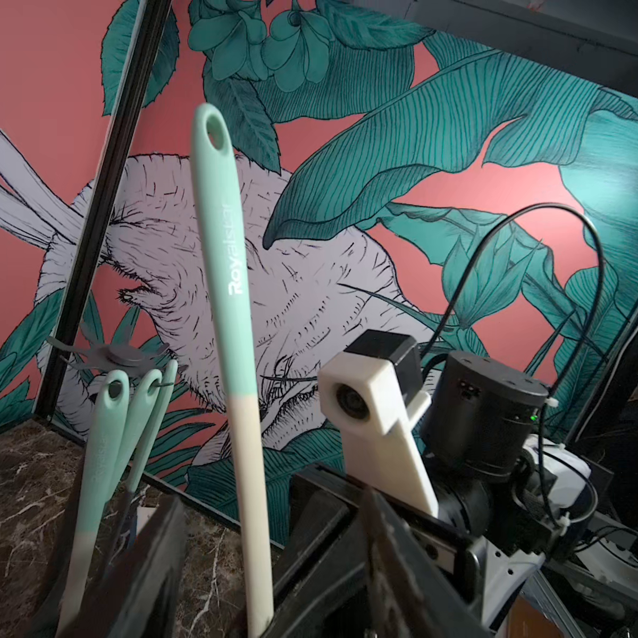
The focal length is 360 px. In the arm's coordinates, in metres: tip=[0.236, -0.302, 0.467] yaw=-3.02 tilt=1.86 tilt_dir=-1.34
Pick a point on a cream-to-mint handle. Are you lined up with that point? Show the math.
Cream-to-mint handle: pixel (231, 276)
Going straight down, the gripper lands: below the picture
Offset right in the picture ≈ -0.029 m
Offset up in the picture ≈ -0.003 m
Picture right, in the arm's axes = (cos(yaw), sin(yaw)) = (cos(-3.02), sin(-3.02)) = (-0.993, -0.121)
Picture up, in the arm's axes = (-sin(yaw), cos(yaw)) = (0.121, -0.993)
Move = offset right * picture right + offset up * picture up = -0.029 * (-0.993, -0.121) + (-0.003) * (0.121, -0.993) = (0.028, 0.006) m
Goal = tip + move = (0.236, -0.302) + (0.028, 0.006) = (0.264, -0.296) m
Distance to move = sqrt(0.028^2 + 0.006^2) = 0.029 m
Lined up (within 0.02 m)? 0.029 >= 0.02, so no
